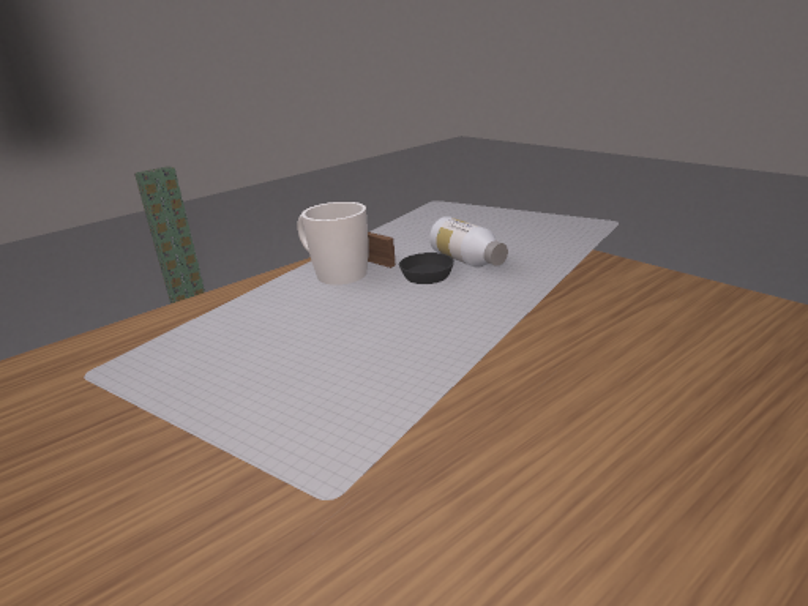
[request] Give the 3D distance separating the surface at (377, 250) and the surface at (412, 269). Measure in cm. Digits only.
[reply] 6.0
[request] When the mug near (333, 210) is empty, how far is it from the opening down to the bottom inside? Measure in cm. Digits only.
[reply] 8.6
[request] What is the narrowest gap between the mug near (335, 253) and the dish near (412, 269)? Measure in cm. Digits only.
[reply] 4.3
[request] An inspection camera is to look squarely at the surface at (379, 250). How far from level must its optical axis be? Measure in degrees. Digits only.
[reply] 0
